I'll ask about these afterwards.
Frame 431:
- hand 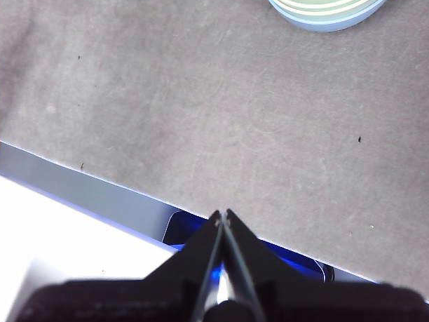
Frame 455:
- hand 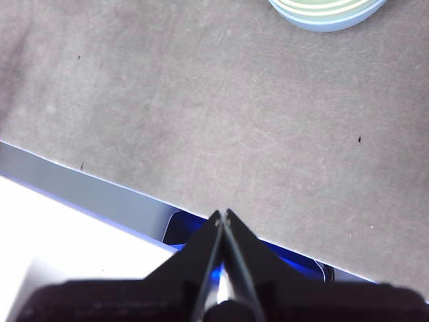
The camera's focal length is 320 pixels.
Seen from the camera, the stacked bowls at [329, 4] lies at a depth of 283mm.
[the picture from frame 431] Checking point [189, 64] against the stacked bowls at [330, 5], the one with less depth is the stacked bowls at [330, 5].
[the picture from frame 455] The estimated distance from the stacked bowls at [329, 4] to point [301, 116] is 109mm.
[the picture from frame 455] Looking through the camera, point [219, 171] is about 369mm away.
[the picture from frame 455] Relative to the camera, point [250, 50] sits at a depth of 371mm.
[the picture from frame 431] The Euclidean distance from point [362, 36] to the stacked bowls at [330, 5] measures 67mm.
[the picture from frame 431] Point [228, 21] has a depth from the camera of 385mm.
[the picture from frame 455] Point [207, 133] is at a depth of 379mm.
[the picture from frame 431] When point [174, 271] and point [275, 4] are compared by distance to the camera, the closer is point [174, 271].
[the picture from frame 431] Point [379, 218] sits 304mm from the camera.
